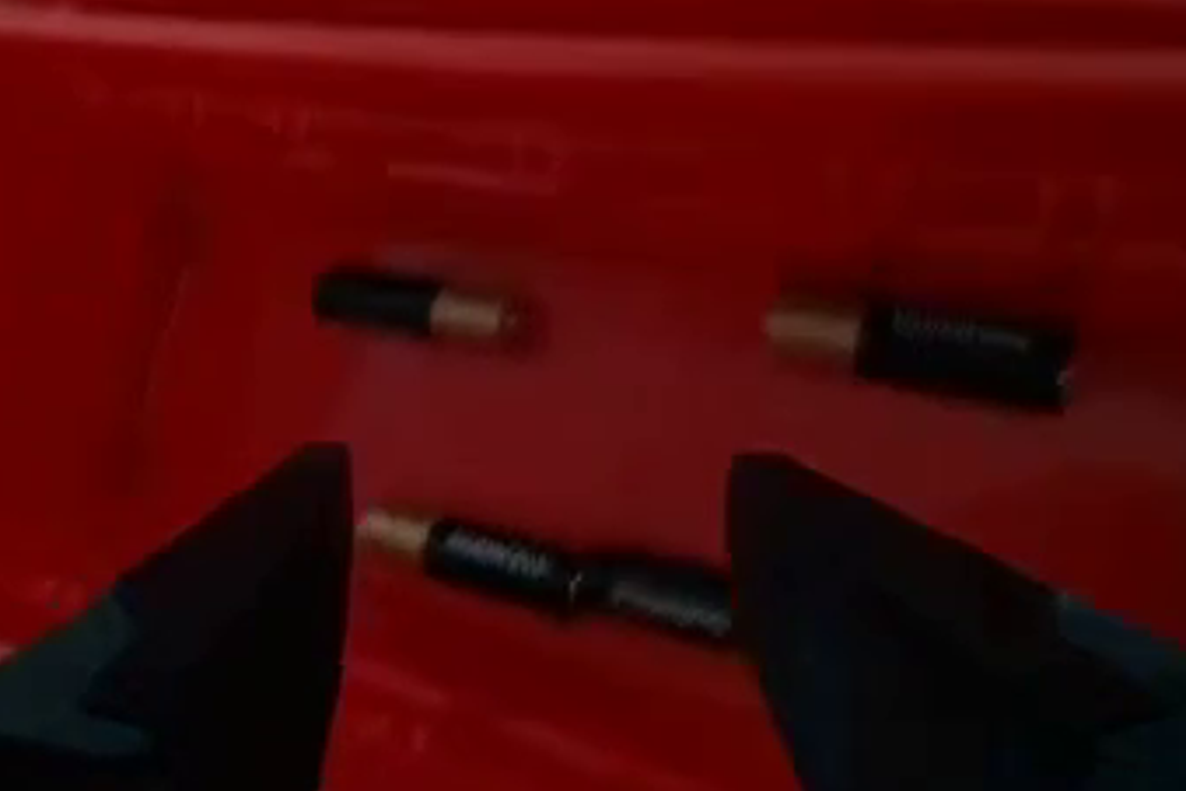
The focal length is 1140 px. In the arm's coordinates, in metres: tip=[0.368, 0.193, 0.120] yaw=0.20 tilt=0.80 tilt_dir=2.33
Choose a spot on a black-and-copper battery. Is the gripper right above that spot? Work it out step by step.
Black-and-copper battery: at (988, 358)
Spot straight below the gripper: (789, 569)
Offset right in the image ≈ 0.037 m
Offset up in the image ≈ 0.032 m
Image right, in the arm's axes = (cos(yaw), sin(yaw)) = (cos(0.20), sin(0.20)) = (0.980, 0.199)
Image up, in the arm's axes = (-sin(yaw), cos(yaw)) = (-0.199, 0.980)
Move = offset right × image right + offset up × image up = 0.037 × (0.980, 0.199) + 0.032 × (-0.199, 0.980) = (0.030, 0.039) m
Target = tip + move = (0.368, 0.193) + (0.030, 0.039) = (0.398, 0.232) m
Length of the move = √(0.030² + 0.039²) = 0.049 m
Lined up (within 0.02 m)? 0.049 ≥ 0.02, so no
